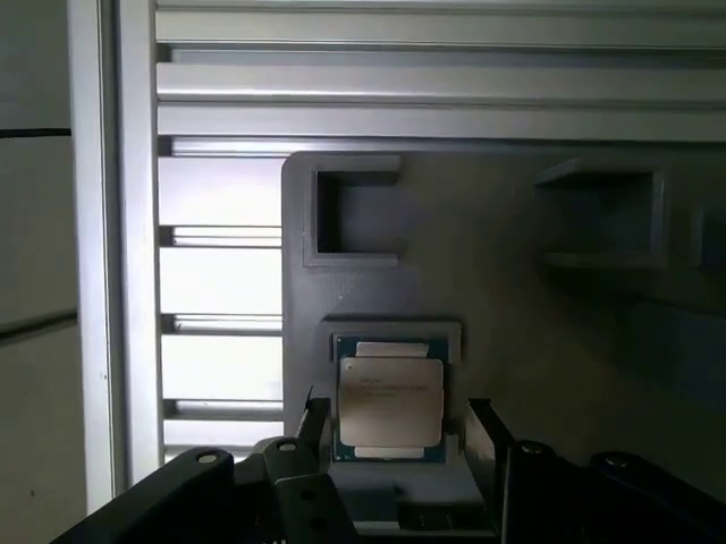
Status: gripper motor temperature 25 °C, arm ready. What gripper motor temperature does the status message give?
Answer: 25 °C
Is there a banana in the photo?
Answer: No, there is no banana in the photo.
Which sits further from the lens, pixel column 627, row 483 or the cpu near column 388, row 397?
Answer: the cpu near column 388, row 397
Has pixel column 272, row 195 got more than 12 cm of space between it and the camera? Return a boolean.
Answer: true
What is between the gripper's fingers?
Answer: A square computer processor with a silver metal top is between the fingers.
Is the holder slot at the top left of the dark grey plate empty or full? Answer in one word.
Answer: Empty
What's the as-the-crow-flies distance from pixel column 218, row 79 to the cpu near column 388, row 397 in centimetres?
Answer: ~15.4 cm
